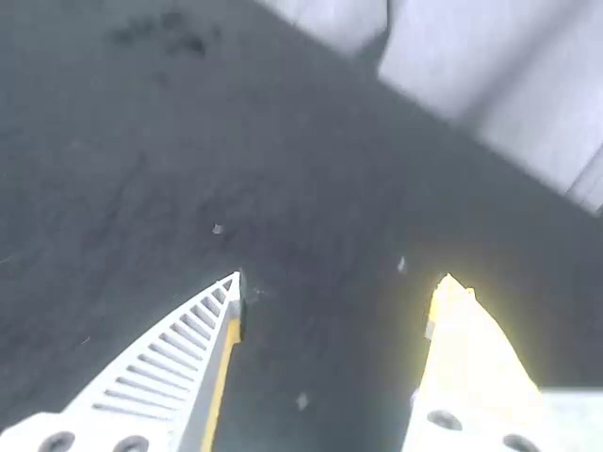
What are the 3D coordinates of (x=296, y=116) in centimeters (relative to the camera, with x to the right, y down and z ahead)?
(0.5, -9.7, 39.8)

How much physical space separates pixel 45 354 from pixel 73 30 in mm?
310

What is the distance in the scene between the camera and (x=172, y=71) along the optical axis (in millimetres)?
399

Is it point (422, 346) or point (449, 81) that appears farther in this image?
point (449, 81)

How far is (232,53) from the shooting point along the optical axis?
0.43 metres

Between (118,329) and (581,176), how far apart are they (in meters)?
0.55

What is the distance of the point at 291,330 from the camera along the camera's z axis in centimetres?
27.7

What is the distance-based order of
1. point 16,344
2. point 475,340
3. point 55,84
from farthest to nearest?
point 55,84
point 16,344
point 475,340

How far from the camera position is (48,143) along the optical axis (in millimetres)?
323

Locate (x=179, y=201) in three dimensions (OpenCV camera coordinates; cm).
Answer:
(-8.3, -1.4, 31.6)

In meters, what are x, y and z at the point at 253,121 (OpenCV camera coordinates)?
(-0.033, -0.088, 0.381)

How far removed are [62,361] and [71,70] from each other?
25.6 cm

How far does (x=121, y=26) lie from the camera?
0.42 m

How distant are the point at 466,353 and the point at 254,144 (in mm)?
295

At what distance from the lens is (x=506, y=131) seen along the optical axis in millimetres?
539

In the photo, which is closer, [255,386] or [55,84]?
[255,386]

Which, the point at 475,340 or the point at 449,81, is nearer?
the point at 475,340

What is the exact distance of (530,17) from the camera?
1.499 ft

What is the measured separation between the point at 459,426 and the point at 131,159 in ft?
1.01

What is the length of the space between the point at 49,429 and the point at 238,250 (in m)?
0.23

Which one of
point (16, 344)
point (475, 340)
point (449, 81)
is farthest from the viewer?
point (449, 81)

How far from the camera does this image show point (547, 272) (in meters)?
0.35

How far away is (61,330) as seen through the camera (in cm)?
24.7
